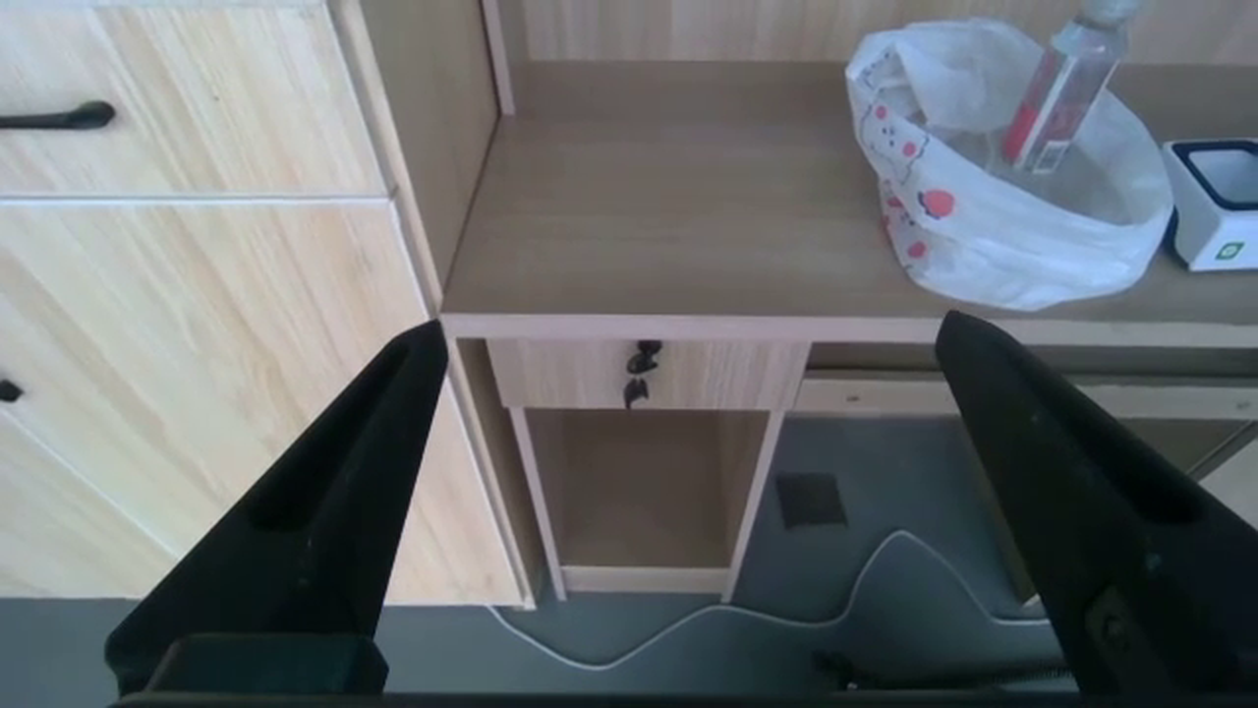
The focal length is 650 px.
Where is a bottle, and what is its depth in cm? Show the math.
Position in the image: (1086, 50)
Opposite edges: (1040, 61), (1098, 95)
Span in pixels = sqrt((1098 - 1040)^2 + (95 - 61)^2) = 67 px
True span ≈ 5.6 cm
Depth = focal length * true span / span in pixels = 650 * 5.6 / 67 = 54.3 cm
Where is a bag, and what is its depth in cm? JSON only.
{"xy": [1011, 248], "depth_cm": 50.7}
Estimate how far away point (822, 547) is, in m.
1.120
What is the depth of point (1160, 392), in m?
0.631
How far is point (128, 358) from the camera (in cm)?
57.3
